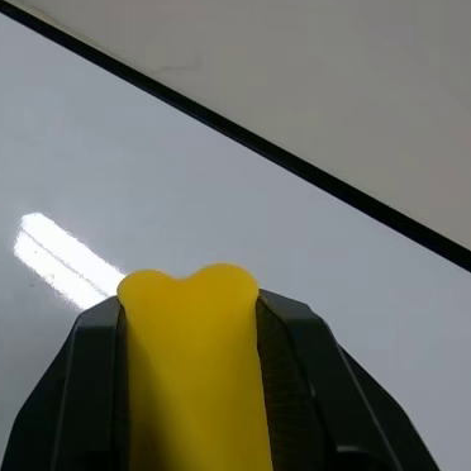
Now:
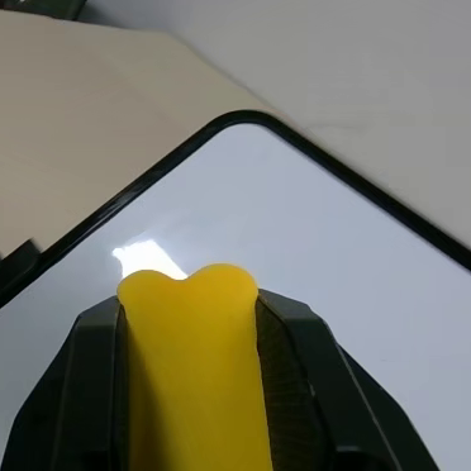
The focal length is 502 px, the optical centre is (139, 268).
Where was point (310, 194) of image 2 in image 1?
[30, 52]
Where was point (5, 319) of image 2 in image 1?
out of view
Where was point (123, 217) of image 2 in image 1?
out of view
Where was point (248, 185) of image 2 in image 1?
out of view
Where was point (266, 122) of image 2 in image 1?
out of view
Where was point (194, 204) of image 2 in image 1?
out of view
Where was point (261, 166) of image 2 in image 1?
out of view
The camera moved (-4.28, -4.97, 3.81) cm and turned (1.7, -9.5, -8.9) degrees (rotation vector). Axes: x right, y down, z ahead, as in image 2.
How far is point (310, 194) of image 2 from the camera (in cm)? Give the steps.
Match in image 1: (30, 52)
Lens distortion: small
With the camera's turn undone = (30, 52) rotated by (-1.7, 9.5, 8.9) degrees = (148, 65)
Shift in x = 148 - 310 = -162 px
Pixels from centre = 148 - 139 = 9 px
Depth = (focal length * move right - pixels from centre * move ahead) / shift = (502 * (-4.28) - 9 * 3.81) / (-162) = (-2148.56 - 34.29) / (-162) = -2182.85 / (-162) = 13.5 cm
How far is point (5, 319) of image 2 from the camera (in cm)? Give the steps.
Match in image 1: out of view, so can't triangulate
Estimated depth: about 13.6 cm
